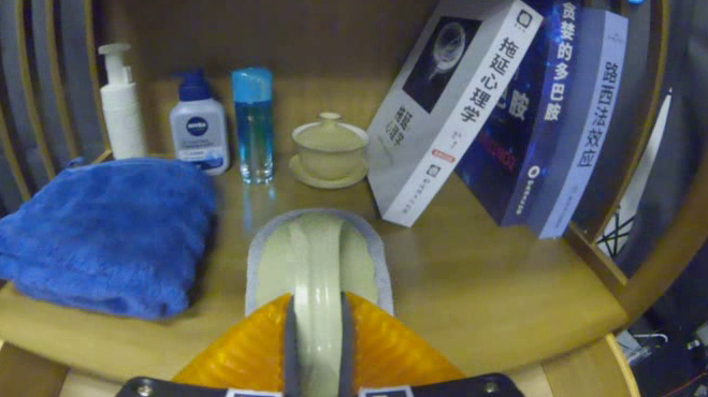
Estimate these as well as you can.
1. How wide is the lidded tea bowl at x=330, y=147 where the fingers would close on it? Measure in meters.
0.072 meters
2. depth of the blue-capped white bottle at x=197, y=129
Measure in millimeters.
376 millimeters from the camera.
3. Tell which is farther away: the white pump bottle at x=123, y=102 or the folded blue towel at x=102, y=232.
The white pump bottle, by depth.
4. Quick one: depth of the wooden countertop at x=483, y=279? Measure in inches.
Somewhere near 10.1 inches.
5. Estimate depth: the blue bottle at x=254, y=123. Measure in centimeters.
Close to 36.4 centimeters.
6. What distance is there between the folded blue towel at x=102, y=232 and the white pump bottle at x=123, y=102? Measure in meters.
Best guess: 0.209 meters.
